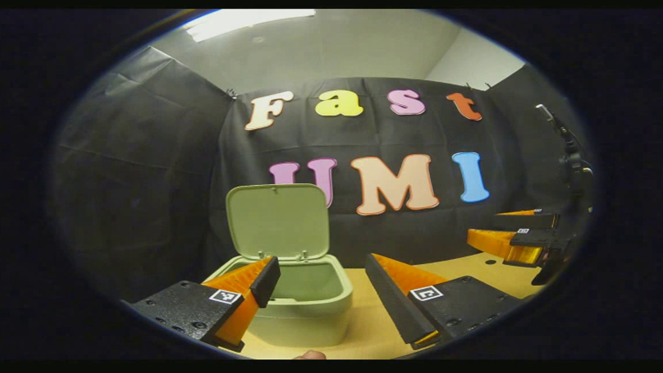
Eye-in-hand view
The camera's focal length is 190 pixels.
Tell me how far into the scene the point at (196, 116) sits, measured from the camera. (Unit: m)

0.666

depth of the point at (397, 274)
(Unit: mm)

106

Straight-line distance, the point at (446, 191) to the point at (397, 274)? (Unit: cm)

71.9

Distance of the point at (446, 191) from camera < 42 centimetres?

No.

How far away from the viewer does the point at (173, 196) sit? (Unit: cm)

53.4

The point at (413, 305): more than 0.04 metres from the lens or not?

Yes.

